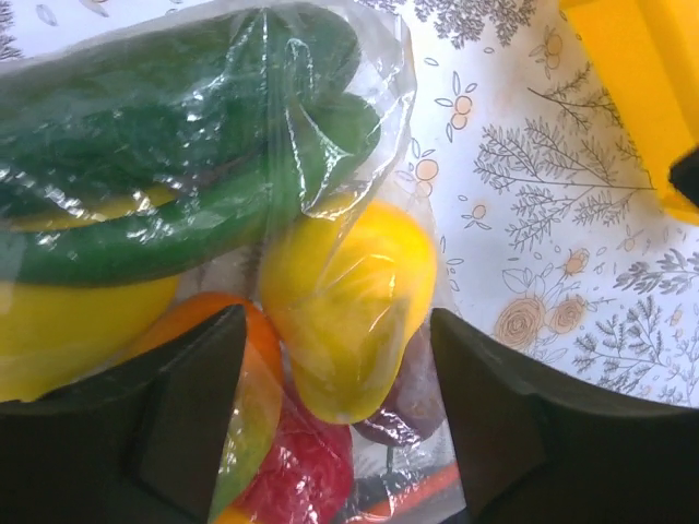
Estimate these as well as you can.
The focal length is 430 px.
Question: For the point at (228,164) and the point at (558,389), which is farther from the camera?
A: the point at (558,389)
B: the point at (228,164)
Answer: B

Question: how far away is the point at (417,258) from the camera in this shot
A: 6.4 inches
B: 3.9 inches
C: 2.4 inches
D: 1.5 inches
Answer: A

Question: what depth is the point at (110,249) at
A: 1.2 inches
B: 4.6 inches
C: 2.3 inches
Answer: B

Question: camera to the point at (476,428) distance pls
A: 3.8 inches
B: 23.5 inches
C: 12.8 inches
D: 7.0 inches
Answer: A

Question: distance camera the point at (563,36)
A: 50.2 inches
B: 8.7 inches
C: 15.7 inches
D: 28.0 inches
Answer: B

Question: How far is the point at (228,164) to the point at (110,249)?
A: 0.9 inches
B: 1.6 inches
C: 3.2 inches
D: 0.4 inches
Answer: B

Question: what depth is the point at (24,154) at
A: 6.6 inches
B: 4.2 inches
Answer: B

